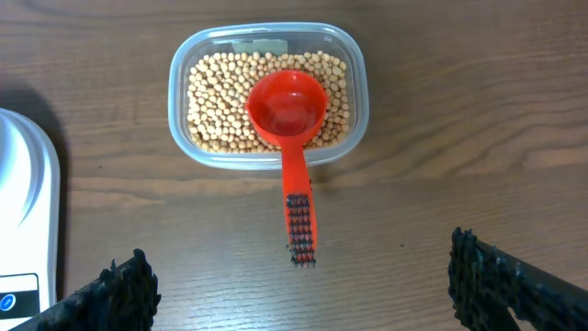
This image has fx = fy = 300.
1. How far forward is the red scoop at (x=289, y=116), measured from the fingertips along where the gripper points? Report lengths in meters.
The gripper's remaining advance to be level with the red scoop at (x=289, y=116) is 0.189 m.
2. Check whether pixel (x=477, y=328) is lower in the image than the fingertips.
Yes.
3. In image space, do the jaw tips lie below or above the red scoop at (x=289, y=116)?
The jaw tips appear below the red scoop at (x=289, y=116) in the shot.
